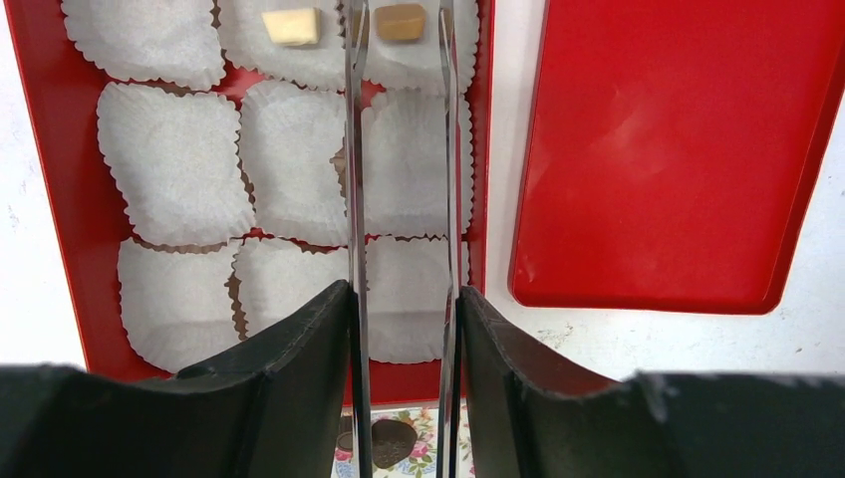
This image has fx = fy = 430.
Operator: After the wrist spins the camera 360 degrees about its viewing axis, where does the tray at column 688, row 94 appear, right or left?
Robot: right
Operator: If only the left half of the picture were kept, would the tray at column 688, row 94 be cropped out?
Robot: yes
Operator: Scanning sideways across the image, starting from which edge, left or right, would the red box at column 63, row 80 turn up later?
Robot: right
